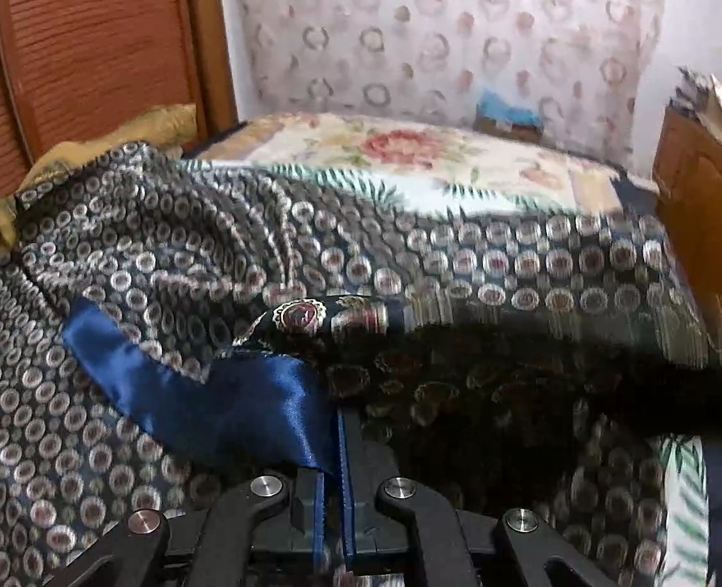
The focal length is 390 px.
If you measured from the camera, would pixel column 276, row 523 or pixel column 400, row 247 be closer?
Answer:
pixel column 276, row 523
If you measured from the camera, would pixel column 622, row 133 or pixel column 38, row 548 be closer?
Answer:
pixel column 38, row 548
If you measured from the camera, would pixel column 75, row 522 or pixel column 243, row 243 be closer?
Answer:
pixel column 75, row 522
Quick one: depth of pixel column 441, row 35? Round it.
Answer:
165 cm
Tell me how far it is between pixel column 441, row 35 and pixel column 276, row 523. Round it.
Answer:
212 cm
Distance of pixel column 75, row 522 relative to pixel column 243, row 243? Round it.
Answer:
21 cm
